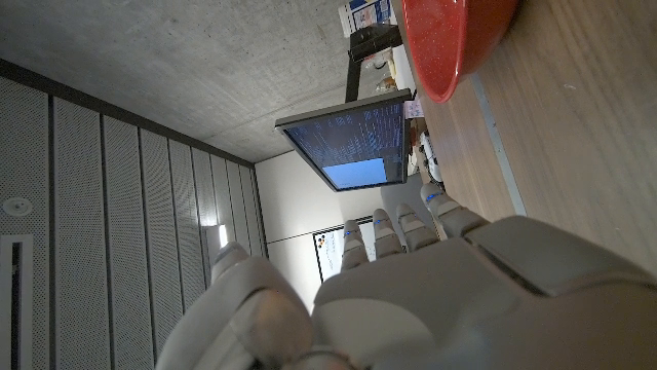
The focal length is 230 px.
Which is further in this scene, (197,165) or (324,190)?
(324,190)

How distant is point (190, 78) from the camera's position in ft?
4.34

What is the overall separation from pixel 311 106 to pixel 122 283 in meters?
1.57

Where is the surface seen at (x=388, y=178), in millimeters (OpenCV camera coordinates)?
(276, -78, 1067)

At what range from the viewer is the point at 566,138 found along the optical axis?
0.497 feet

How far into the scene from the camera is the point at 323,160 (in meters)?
0.86

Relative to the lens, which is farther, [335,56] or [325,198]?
[325,198]

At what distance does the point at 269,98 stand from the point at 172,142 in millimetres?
808

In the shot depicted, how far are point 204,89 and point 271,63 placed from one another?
0.47 meters

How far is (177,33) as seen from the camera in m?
1.06

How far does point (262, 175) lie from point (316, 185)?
0.68m

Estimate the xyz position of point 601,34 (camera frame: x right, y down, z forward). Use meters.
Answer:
(0.138, -0.076, 0.116)

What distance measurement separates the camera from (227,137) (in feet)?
6.57

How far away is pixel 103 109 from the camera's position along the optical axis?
4.367 ft

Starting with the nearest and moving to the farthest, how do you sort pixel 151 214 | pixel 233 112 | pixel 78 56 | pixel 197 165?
pixel 78 56
pixel 151 214
pixel 233 112
pixel 197 165

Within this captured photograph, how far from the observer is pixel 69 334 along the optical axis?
976 millimetres

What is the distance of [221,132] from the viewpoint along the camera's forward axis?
1905 mm

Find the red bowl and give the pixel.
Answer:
[453, 41]
